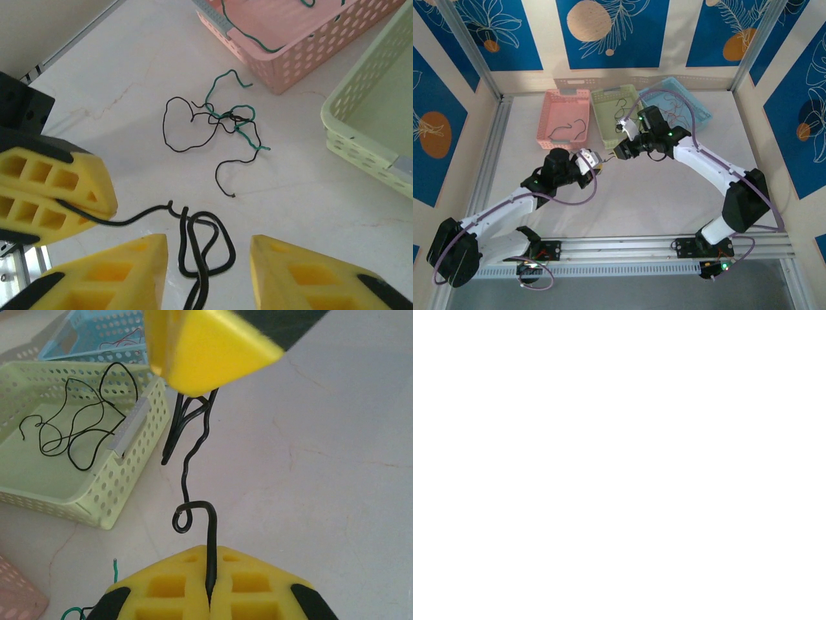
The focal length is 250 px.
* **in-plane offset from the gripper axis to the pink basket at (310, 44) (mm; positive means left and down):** -102, -57
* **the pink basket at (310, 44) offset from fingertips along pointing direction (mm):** 209
